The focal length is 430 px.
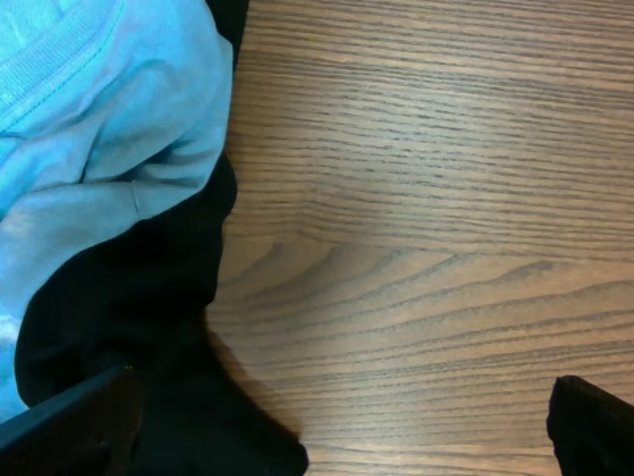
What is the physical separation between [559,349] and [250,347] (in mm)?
176

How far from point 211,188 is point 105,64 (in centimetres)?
6.4

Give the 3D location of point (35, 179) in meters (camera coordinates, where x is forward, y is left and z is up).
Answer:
(0.186, 0.117, 0.024)

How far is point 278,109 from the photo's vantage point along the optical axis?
208 mm

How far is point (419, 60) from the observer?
0.202m

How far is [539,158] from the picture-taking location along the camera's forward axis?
0.212 meters

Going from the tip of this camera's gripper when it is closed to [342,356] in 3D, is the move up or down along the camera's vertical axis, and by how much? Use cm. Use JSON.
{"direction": "down", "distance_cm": 3.2}

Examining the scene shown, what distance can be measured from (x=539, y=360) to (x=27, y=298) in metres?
0.260

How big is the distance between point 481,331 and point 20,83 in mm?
251

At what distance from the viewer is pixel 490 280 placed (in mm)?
228

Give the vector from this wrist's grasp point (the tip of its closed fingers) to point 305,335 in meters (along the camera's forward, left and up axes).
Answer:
(0.140, 0.012, -0.019)

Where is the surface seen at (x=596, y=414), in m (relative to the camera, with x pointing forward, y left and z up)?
(0.075, -0.051, -0.033)

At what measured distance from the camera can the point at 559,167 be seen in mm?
214

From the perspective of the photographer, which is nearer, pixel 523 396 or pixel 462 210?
pixel 462 210

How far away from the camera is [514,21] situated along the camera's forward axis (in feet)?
0.649

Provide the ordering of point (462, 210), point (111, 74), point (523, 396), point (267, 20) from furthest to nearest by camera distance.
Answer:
1. point (523, 396)
2. point (462, 210)
3. point (267, 20)
4. point (111, 74)

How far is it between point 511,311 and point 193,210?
6.93 inches

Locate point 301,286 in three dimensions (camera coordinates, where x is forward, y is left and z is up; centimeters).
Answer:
(22.8, 0.8, -2.5)

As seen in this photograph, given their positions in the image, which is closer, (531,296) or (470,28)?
(470,28)

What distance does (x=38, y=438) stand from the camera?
0.069 metres

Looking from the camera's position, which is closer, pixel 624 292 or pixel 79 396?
pixel 79 396

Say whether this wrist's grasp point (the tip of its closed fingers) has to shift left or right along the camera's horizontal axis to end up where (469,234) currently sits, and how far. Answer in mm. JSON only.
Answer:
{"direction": "right", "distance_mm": 75}

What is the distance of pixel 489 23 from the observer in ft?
0.650

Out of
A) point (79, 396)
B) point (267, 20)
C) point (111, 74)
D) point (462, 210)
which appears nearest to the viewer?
point (79, 396)

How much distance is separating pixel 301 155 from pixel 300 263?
0.055 meters

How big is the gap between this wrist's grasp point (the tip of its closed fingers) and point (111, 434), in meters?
0.047

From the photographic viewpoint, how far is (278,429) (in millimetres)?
244
